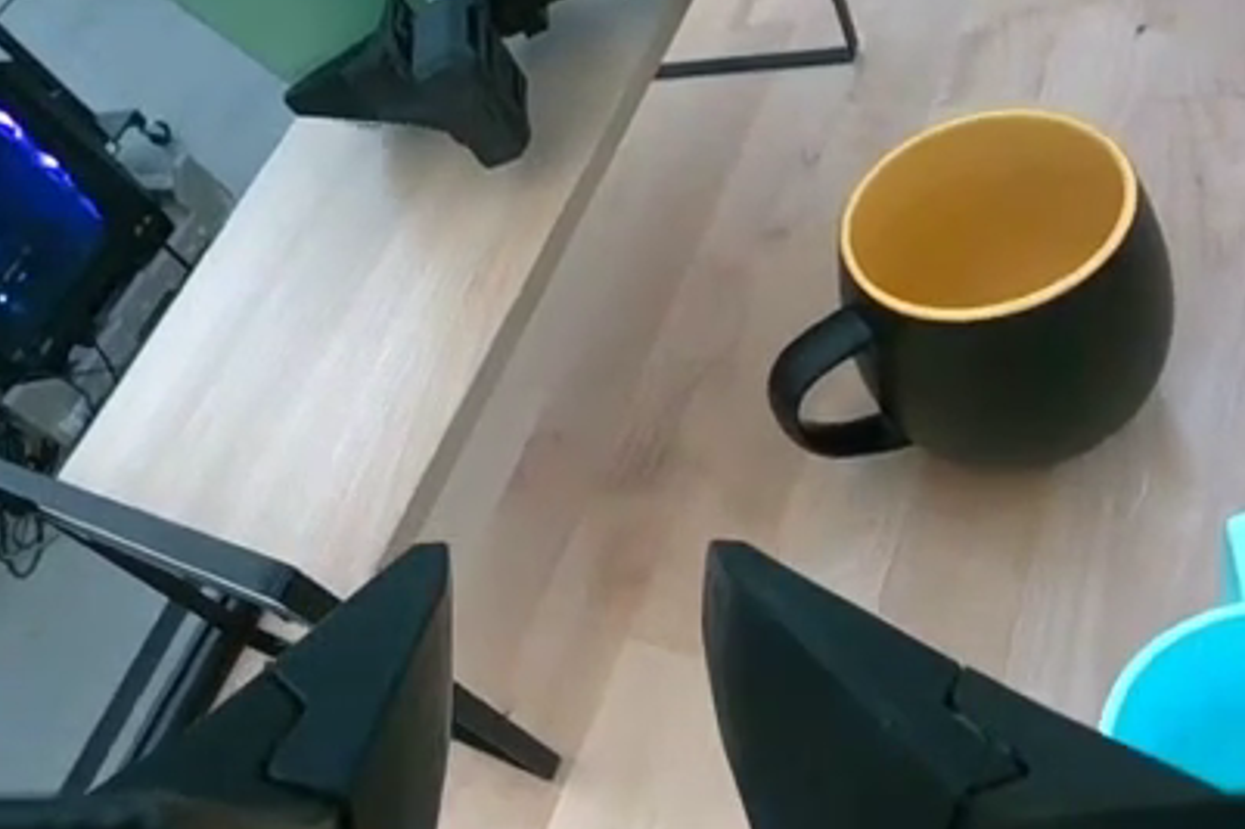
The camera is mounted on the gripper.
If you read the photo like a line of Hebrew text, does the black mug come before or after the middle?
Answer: Before
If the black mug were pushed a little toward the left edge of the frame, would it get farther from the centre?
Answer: No
